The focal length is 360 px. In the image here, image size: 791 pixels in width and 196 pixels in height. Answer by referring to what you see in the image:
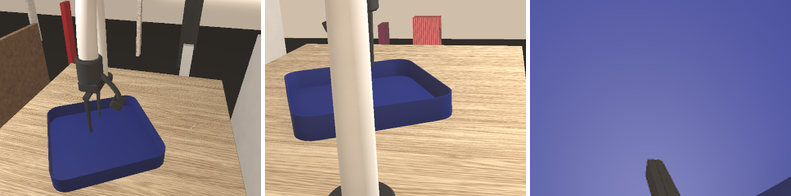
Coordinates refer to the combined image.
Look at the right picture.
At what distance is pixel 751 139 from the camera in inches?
8.08

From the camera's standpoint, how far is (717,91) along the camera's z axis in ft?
0.608

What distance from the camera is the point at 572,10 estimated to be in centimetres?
15.1

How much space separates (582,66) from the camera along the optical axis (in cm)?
16.4

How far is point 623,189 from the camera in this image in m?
0.204

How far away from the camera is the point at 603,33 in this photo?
0.520 feet

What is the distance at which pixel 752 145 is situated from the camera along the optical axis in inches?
8.18
